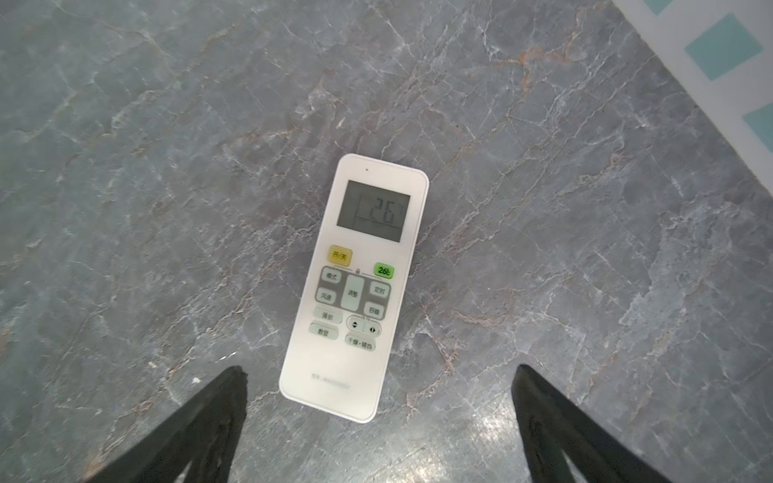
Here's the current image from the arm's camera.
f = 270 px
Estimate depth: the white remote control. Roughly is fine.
0.15 m
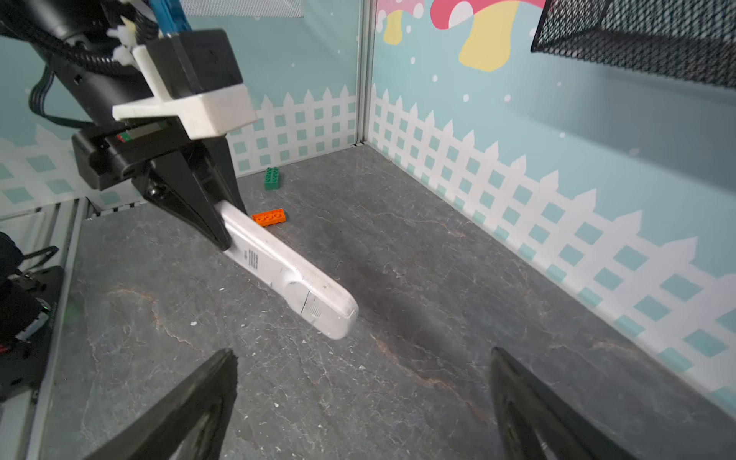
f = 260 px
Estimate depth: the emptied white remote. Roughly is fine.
0.20 m
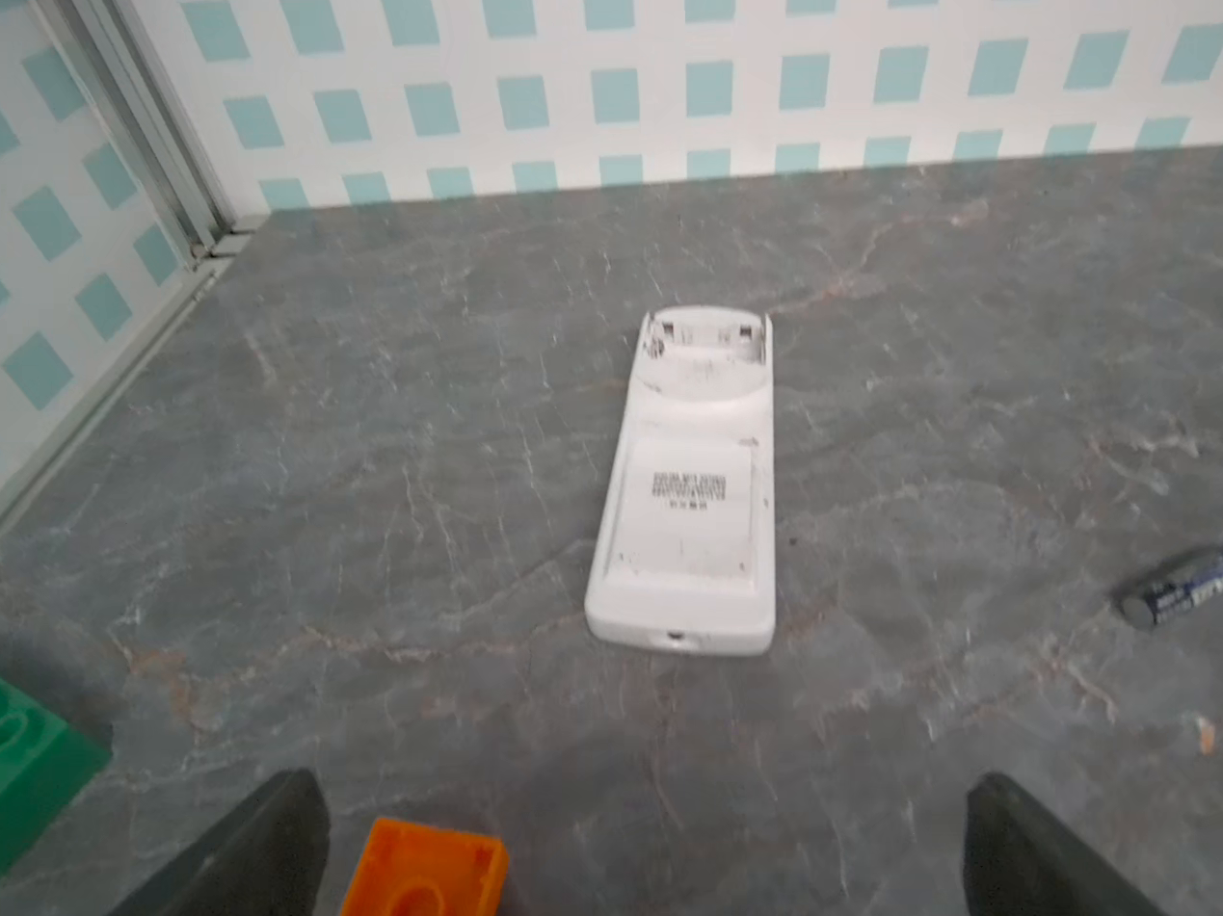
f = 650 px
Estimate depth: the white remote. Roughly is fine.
0.19 m
